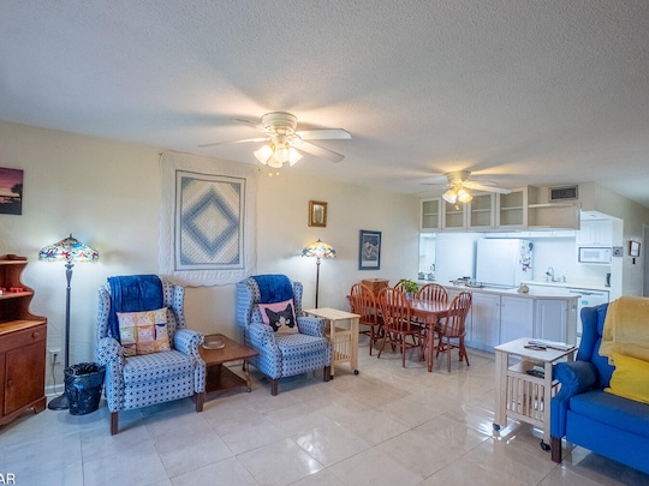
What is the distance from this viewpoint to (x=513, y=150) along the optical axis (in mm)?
3468

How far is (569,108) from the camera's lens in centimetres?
247

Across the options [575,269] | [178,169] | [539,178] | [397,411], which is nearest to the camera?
[397,411]

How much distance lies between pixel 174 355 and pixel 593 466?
3.07m

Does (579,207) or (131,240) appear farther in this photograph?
(579,207)

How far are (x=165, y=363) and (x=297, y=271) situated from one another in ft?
7.30

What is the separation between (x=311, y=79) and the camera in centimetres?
208

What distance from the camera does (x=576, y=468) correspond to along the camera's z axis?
237cm

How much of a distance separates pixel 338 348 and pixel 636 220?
613 centimetres

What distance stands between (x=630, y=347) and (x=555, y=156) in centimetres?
192

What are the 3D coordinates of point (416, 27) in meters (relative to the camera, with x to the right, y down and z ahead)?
(0.40, -0.95, 1.60)

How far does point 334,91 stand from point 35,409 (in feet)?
10.9

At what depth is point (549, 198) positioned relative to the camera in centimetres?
510

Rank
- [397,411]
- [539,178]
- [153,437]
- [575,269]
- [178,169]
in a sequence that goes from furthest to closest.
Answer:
[575,269] > [539,178] > [178,169] > [397,411] > [153,437]

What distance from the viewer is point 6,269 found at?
277 centimetres

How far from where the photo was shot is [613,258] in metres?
5.80

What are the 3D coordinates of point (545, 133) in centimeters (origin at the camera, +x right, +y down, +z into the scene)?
(176, -88, 298)

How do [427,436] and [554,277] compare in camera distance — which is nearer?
[427,436]

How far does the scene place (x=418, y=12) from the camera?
59.2 inches

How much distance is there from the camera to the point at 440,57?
1848 millimetres

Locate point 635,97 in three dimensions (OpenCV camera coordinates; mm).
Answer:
(1887, -886, 2293)

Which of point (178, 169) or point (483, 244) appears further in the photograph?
point (483, 244)

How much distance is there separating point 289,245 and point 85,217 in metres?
2.27
